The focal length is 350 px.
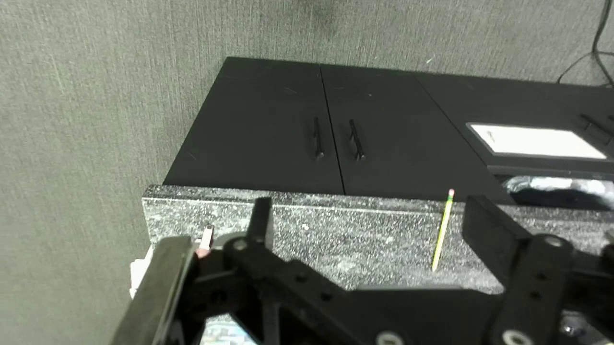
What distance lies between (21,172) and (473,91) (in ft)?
5.693

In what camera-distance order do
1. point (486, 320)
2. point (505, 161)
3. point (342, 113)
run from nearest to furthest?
1. point (486, 320)
2. point (505, 161)
3. point (342, 113)

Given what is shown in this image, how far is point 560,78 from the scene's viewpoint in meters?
1.290

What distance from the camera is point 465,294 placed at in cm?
9.6

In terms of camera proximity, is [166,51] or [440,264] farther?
[166,51]

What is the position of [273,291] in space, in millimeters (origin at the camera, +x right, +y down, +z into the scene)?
(-9, 31, 92)

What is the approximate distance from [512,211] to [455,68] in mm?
839

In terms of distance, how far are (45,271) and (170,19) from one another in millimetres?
1437

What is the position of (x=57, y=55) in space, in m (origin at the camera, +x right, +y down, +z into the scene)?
(-0.846, -0.398, 1.192)

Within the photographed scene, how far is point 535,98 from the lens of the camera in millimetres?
1091

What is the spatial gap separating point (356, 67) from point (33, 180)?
1.388 metres

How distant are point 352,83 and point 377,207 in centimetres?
61.4

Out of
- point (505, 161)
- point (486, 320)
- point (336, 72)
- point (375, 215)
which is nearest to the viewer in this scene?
point (486, 320)

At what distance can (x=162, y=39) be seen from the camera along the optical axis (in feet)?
3.856

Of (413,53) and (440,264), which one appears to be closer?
(440,264)

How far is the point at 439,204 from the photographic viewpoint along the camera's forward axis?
22.43 inches

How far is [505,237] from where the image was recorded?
0.130 meters

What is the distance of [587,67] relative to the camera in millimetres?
1271

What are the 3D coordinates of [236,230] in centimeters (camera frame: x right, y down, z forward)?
(-11.4, 9.2, 56.5)

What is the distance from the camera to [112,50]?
1189mm

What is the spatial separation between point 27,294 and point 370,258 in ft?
6.751

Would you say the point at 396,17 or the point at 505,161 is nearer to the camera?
the point at 505,161

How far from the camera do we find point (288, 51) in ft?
3.988
